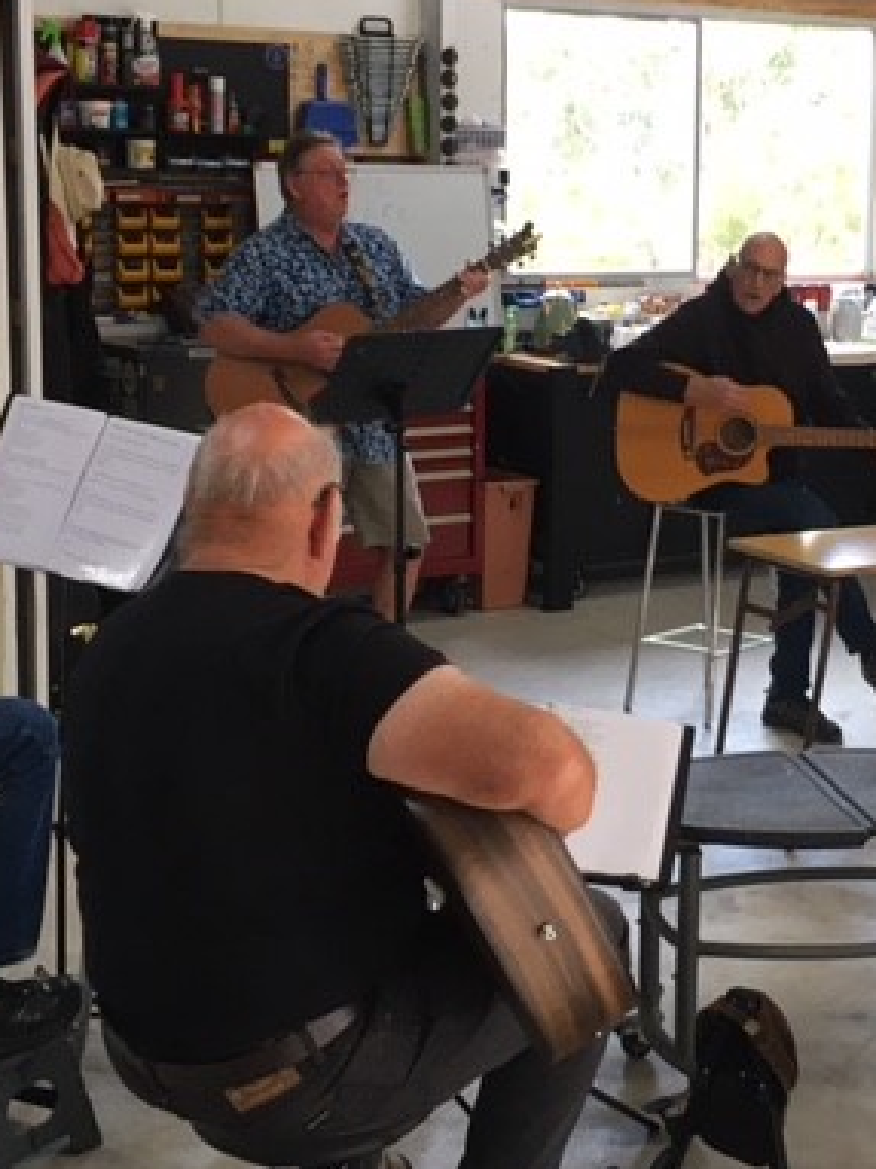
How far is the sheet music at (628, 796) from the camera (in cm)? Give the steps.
Opposite edges: (620, 712), (620, 886)
Real span: about 25.8 cm
Span in pixels = 886 - 712 = 174 px
Focal length: about 2000 px
Depth = focal length * real span / span in pixels = 2000 * 25.8 / 174 = 296.6 cm
